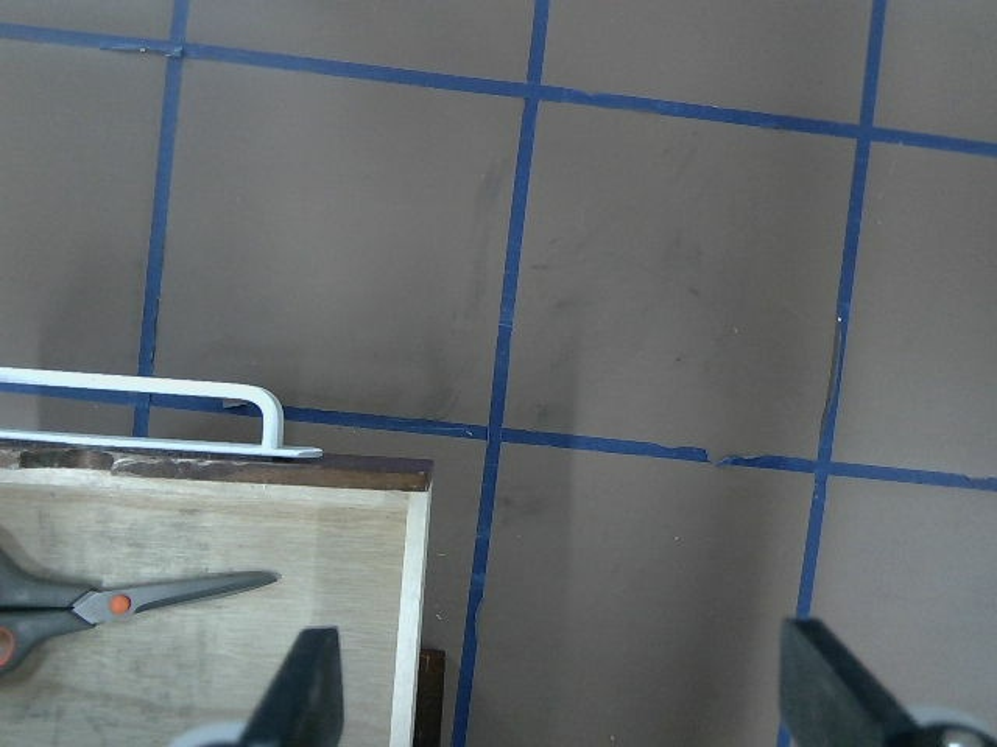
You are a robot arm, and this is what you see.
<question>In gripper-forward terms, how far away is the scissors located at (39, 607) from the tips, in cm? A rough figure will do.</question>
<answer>19 cm along the approach axis.</answer>
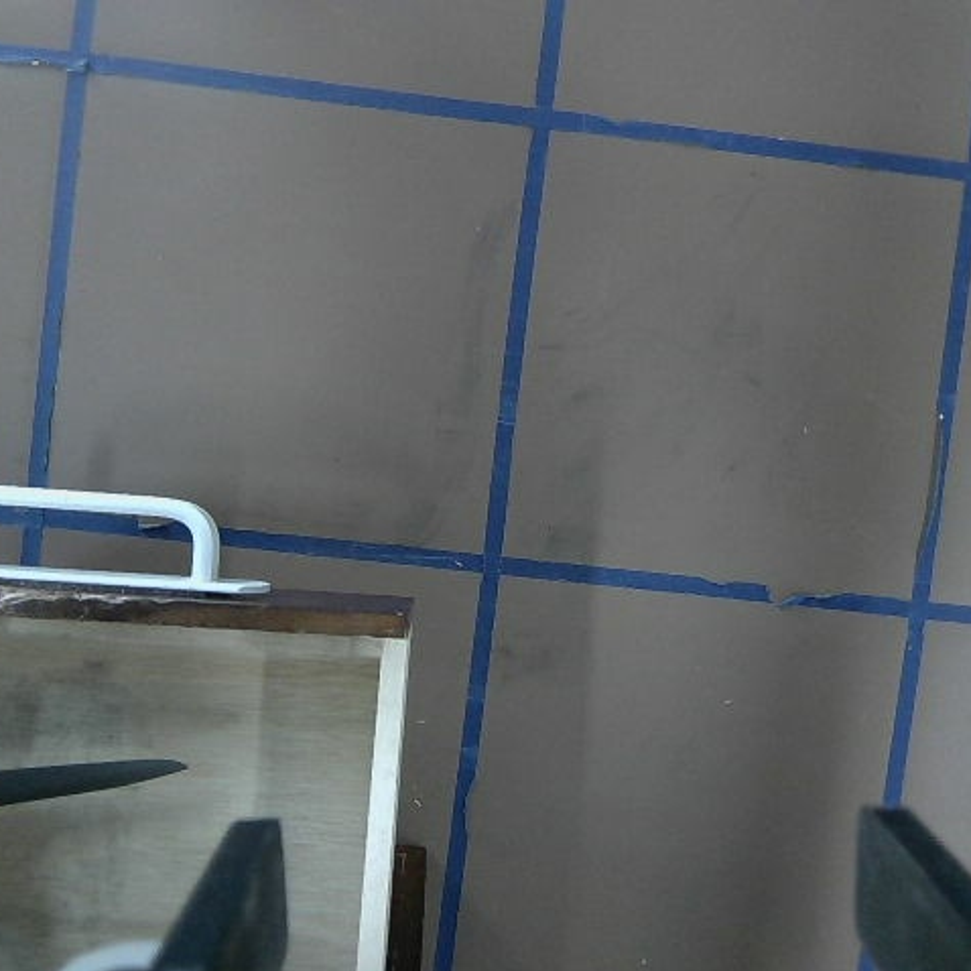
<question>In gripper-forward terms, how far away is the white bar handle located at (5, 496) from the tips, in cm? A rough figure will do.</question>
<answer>19 cm along the approach axis.</answer>
